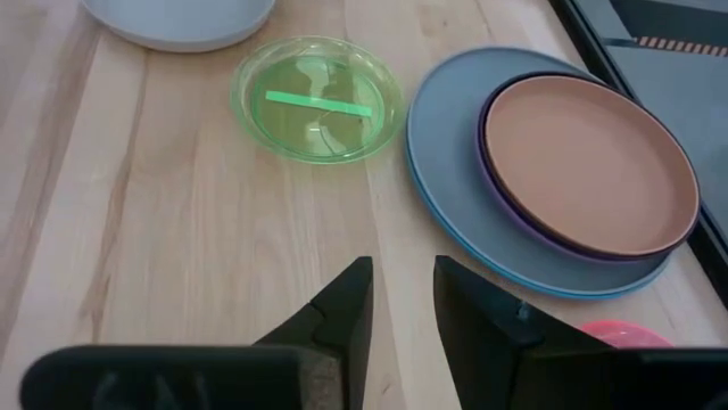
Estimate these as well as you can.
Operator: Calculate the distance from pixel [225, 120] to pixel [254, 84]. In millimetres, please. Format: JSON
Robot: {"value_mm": 48}
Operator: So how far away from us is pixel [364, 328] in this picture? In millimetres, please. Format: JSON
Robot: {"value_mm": 80}
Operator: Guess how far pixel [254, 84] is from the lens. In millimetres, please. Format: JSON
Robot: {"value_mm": 343}
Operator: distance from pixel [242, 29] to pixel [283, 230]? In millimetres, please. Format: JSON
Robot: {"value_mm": 211}
